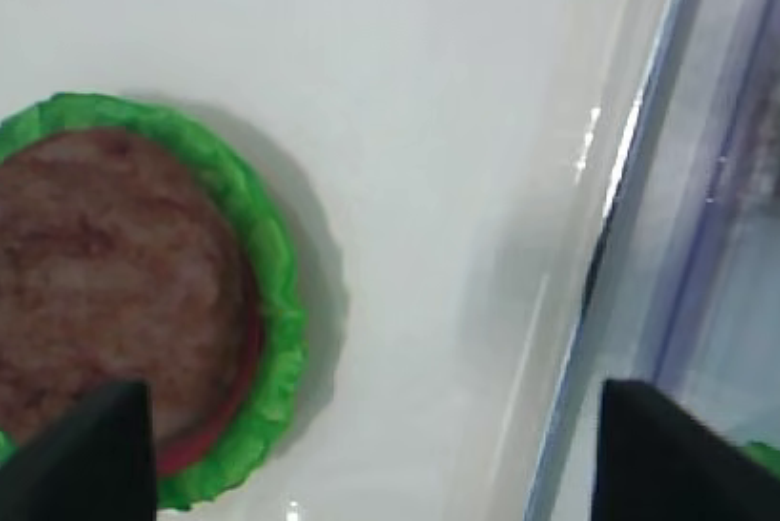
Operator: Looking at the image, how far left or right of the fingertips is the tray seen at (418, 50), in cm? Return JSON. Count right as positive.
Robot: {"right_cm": 1.3}
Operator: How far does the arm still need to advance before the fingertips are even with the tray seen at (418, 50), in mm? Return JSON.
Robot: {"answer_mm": 155}
